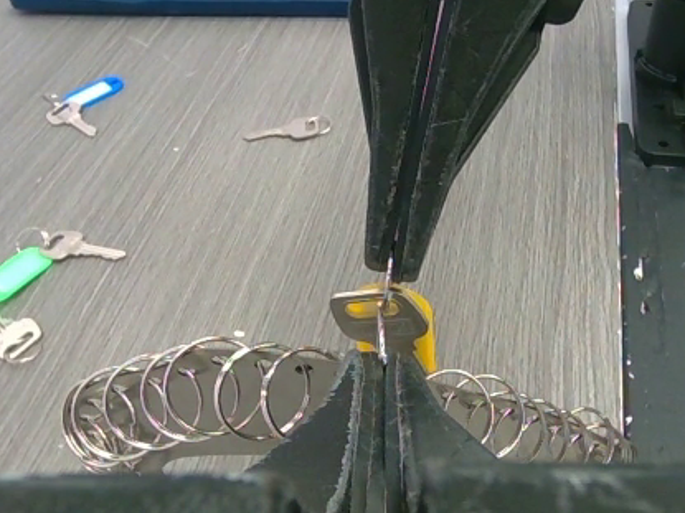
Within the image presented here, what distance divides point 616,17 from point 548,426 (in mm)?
445

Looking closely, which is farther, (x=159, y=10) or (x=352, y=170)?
(x=159, y=10)

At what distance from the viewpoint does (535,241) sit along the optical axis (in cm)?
35.3

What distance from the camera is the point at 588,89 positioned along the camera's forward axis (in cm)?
44.7

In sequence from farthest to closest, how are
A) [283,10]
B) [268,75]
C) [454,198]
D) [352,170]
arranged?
[283,10], [268,75], [352,170], [454,198]

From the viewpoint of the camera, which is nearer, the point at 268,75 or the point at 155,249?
the point at 155,249

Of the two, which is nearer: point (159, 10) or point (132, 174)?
point (132, 174)

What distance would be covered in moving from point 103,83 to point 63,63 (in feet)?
0.20

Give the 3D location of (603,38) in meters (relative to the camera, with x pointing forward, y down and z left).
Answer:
(0.491, -0.168, -0.201)

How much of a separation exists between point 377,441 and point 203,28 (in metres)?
0.54

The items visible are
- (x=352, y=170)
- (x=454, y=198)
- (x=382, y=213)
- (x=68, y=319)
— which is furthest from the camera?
(x=352, y=170)

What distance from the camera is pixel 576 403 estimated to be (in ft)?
0.93

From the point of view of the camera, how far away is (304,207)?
39.7 cm

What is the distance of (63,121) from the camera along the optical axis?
0.49 meters

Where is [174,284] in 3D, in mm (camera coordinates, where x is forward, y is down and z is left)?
(366, 16, 92)

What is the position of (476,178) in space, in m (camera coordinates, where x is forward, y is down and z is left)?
(0.396, -0.047, -0.082)

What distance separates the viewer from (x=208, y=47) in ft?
1.79

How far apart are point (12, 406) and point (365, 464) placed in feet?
0.96

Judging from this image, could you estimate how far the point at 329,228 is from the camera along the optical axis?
1.251 ft

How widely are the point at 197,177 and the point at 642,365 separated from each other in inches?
11.42

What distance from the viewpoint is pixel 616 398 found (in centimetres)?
28.1

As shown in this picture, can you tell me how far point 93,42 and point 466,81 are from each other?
52.5cm

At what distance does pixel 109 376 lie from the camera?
0.15 meters
